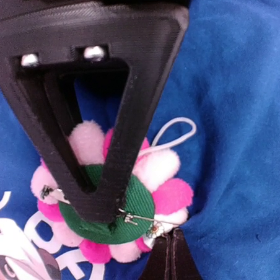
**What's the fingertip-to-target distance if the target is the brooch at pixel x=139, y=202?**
3 cm from the fingertips.

